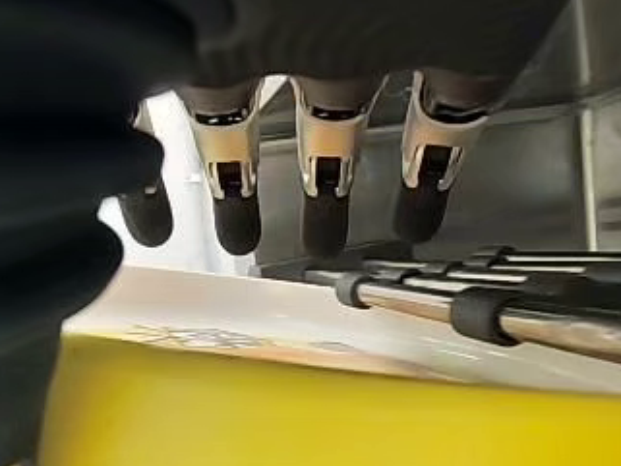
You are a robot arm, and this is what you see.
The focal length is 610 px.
Camera-wise, the spot at pixel (209, 74) or the spot at pixel (612, 275), which is closer?
Answer:
That would be the spot at pixel (209, 74).
Could you work out the distance between the spot at pixel (293, 28) and the spot at pixel (612, 275)?
Answer:
About 0.109 meters.
The spot at pixel (587, 349) from the spot at pixel (192, 47), distance?
Answer:
Close to 0.108 meters.
Of the two, the spot at pixel (192, 47) and the spot at pixel (587, 349), which is closest to the camera?
Answer:
Should be the spot at pixel (192, 47).
